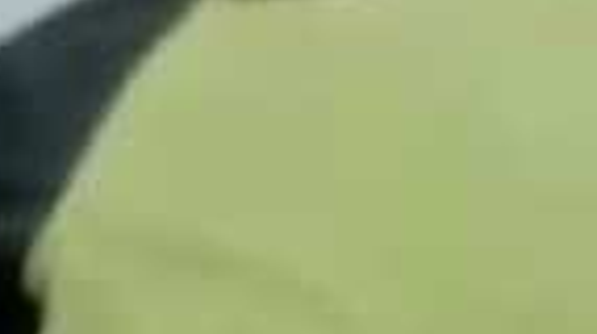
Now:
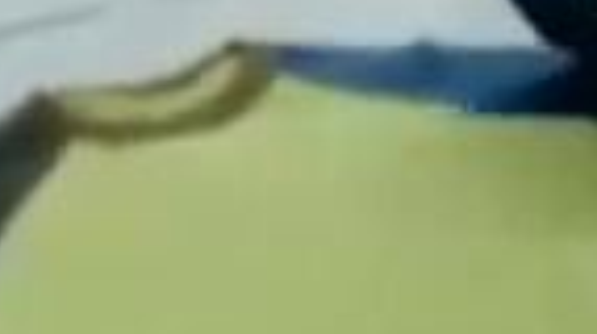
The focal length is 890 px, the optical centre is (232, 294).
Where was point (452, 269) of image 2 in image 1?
out of view
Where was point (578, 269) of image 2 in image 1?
out of view
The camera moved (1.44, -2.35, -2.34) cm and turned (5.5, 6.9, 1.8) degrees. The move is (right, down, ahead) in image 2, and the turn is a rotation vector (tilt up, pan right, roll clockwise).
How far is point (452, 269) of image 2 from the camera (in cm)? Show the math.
Match in image 1: out of view, so can't triangulate
Estimated depth ~ 34.3 cm
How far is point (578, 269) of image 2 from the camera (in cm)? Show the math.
Match in image 1: out of view, so can't triangulate
Estimated depth ~ 34.3 cm
